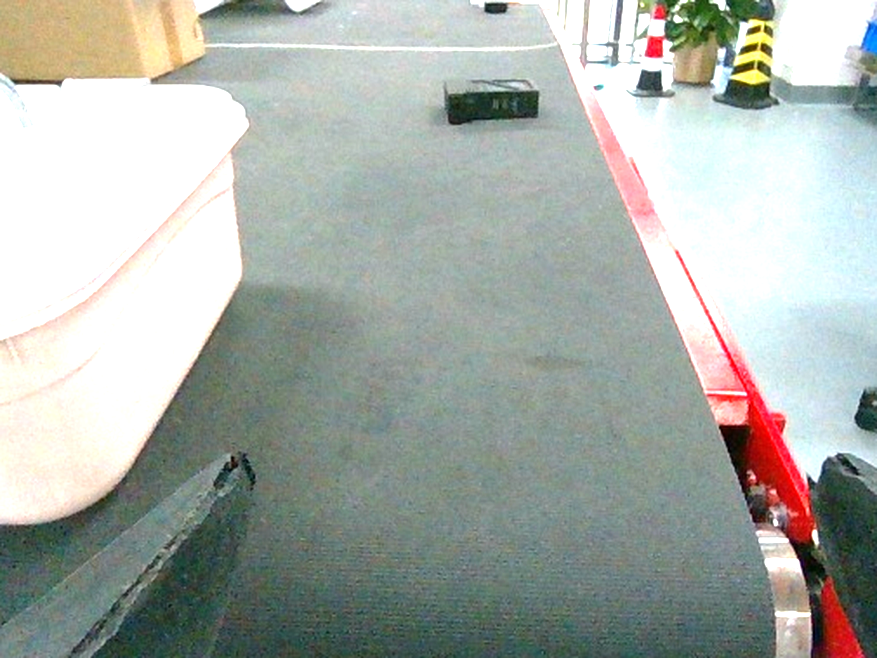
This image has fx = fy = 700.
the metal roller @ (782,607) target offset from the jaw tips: 14.7 centimetres right, 22.8 centimetres down, 15.2 centimetres forward
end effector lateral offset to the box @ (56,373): 19.6 centimetres left
